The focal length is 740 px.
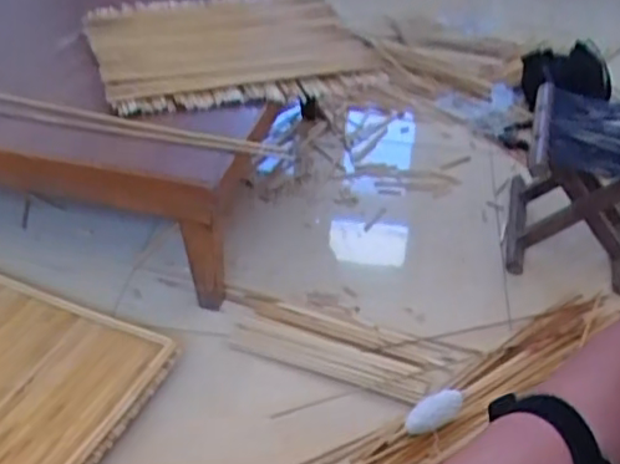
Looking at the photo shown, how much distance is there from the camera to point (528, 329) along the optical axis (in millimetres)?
1050

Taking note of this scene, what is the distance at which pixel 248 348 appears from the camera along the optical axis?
993mm

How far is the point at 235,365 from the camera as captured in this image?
0.97m

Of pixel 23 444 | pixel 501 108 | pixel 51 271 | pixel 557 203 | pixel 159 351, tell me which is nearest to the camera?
pixel 23 444

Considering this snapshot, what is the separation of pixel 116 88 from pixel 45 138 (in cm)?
14.6

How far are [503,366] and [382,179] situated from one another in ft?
1.58

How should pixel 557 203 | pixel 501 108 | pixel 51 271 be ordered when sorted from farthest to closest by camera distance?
1. pixel 501 108
2. pixel 557 203
3. pixel 51 271

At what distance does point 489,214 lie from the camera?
4.270 ft

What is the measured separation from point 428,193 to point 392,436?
0.59 metres

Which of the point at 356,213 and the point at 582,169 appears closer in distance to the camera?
the point at 582,169

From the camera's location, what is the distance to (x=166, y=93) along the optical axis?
101.6 centimetres

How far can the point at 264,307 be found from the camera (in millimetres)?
1057

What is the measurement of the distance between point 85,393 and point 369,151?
771mm

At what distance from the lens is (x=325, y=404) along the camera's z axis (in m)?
0.92

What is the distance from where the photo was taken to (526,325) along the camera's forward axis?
1.06m

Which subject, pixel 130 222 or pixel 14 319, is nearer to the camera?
pixel 14 319

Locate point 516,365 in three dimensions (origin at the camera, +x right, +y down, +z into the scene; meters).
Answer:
(0.286, 0.184, 1.002)

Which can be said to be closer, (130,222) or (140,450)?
(140,450)

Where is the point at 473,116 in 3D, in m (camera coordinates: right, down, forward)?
(0.353, -0.249, 1.582)

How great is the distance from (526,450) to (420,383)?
2.069 ft

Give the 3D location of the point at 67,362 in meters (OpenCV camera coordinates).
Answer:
(-0.301, 0.163, 0.924)

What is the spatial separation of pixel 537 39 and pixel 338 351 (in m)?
1.28

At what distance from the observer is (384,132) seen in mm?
1505
